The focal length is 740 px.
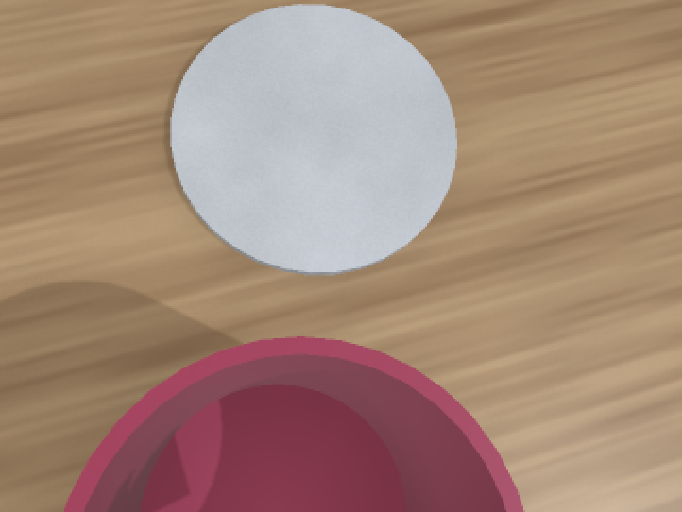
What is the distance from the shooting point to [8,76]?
0.221 metres

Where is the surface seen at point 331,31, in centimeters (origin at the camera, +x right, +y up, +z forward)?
(-0.3, 7.2, 23.4)

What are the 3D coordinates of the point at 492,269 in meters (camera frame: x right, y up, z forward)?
(0.046, -0.004, 0.227)

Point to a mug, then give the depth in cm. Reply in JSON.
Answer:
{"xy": [293, 480], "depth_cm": 20.2}

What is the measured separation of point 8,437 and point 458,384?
0.412 ft

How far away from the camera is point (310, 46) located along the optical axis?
0.232 metres

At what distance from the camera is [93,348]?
0.678 feet

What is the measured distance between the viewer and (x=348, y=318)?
0.218 meters

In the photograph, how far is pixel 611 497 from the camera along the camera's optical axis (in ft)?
0.709

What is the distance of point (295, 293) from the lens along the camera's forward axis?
0.714 ft

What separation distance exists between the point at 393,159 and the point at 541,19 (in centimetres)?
7.6

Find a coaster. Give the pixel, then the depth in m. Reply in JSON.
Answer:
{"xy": [312, 138], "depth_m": 0.225}

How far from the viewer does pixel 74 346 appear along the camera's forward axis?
20.6 cm

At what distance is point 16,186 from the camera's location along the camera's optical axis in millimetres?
214

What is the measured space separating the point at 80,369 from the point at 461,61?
15.2cm
